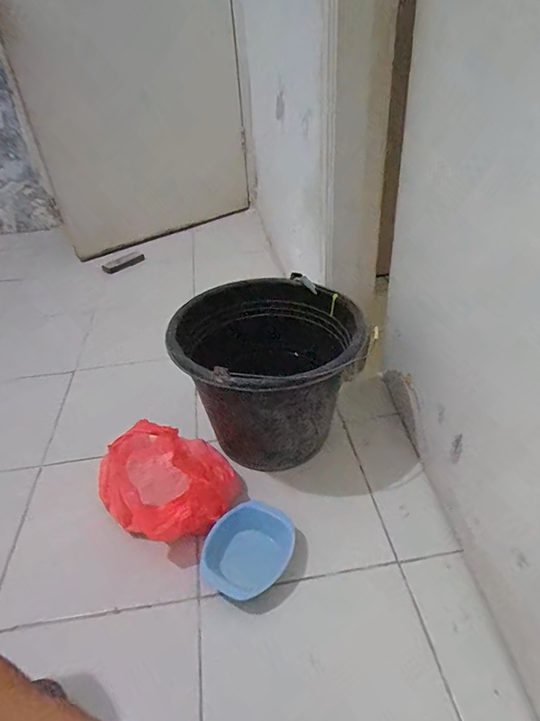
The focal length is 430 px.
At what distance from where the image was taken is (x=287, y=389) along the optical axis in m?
0.637

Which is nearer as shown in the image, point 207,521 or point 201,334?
point 207,521

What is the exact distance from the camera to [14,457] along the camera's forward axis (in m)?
1.036

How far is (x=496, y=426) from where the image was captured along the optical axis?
747 millimetres

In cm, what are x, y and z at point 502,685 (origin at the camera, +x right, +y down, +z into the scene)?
(28.6, 39.8, 53.4)

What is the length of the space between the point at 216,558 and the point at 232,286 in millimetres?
468

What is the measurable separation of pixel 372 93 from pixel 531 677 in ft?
2.726

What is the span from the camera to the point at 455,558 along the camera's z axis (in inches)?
25.73

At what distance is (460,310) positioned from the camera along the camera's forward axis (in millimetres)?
779

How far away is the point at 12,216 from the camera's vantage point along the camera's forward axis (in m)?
1.969

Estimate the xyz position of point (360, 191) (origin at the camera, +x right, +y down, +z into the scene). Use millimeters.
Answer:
(164, -305, 787)

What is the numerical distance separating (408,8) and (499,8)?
0.567ft

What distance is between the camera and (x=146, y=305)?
168.4 cm

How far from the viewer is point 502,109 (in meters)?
0.581

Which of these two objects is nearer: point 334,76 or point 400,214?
point 334,76

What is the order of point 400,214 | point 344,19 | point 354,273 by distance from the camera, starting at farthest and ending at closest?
point 354,273
point 400,214
point 344,19

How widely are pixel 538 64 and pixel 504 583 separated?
685mm

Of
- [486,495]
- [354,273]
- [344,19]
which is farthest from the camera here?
[354,273]

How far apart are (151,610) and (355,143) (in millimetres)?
793

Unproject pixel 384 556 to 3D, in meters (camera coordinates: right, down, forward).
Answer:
(0.174, 0.299, 0.663)

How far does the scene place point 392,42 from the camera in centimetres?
64.6

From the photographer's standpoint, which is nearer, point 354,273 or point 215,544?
point 215,544

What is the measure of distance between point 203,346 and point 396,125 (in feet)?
1.684
